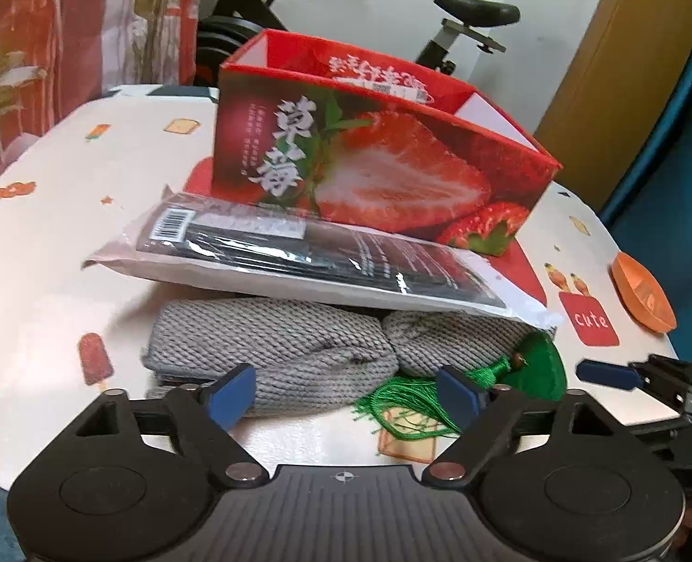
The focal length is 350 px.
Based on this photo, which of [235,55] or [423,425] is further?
[235,55]

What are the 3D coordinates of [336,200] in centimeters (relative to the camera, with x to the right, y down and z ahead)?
(-0.9, -6.9, 29.2)

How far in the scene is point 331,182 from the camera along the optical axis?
278 millimetres

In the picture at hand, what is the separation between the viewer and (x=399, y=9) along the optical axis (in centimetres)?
91.0

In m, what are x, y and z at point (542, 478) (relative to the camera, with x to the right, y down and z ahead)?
(0.038, 0.038, 0.051)

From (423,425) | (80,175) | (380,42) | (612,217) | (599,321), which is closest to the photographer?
(423,425)

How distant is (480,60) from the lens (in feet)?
3.34

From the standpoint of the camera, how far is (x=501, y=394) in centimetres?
9.5

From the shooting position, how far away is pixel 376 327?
20.6 cm

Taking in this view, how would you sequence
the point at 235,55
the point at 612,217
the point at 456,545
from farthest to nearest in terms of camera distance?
the point at 612,217 > the point at 235,55 > the point at 456,545

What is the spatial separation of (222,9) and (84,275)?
89.4 cm

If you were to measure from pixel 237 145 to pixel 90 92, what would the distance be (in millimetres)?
393

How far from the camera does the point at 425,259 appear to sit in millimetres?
226

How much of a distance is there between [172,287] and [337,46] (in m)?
0.36

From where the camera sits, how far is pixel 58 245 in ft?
0.68

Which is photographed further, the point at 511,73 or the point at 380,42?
the point at 380,42

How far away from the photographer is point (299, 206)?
11.60 inches

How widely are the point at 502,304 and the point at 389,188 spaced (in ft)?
0.45

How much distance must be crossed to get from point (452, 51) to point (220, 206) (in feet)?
4.06

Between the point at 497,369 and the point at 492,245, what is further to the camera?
the point at 492,245

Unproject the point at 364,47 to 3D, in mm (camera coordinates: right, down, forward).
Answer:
(66, -821, 1013)

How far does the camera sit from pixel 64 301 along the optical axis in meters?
0.18

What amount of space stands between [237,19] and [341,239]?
0.90 m
